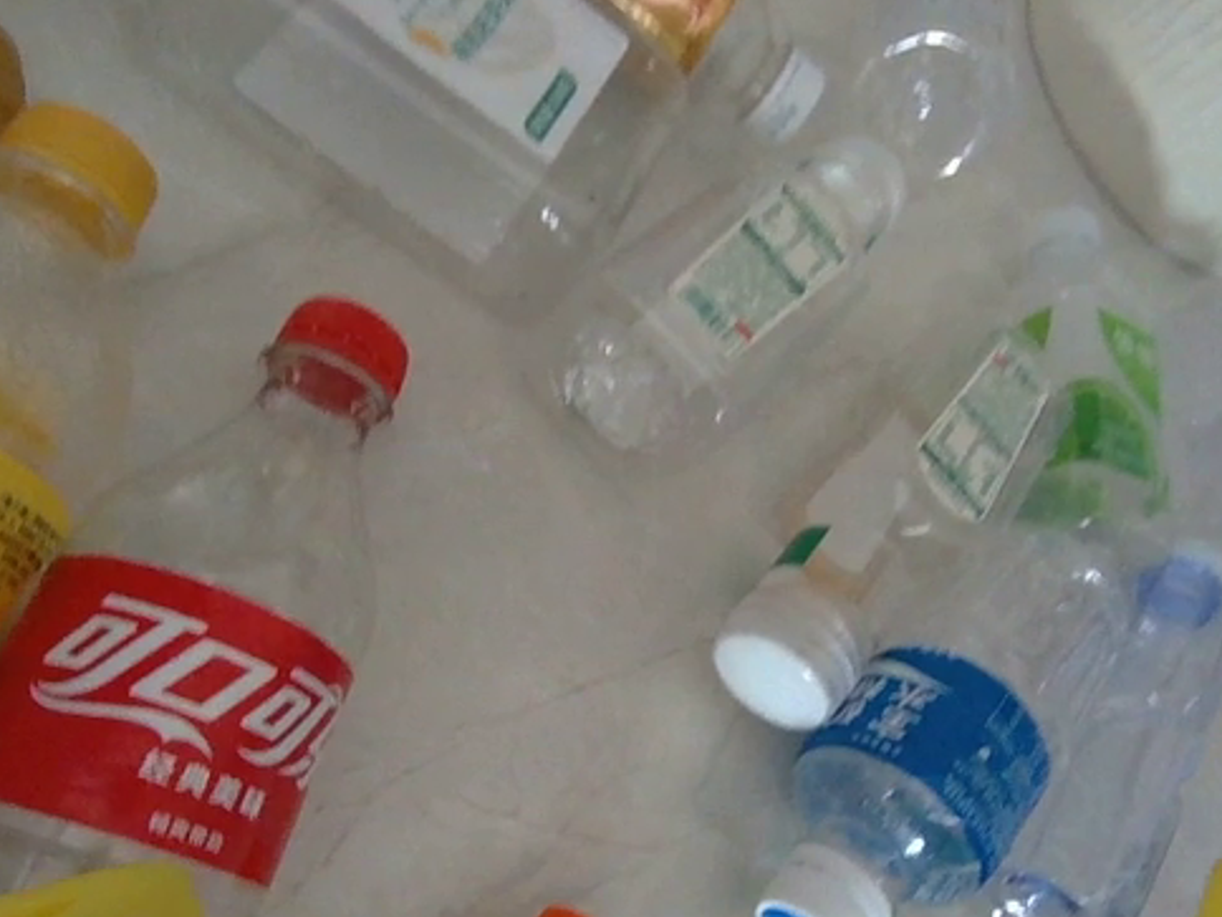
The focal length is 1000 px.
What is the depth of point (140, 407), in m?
0.240
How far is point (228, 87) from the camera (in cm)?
27.4
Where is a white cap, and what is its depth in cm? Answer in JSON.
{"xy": [824, 908], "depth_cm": 25.3}
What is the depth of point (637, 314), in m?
0.258
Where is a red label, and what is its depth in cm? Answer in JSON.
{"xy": [152, 711], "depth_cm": 16.8}
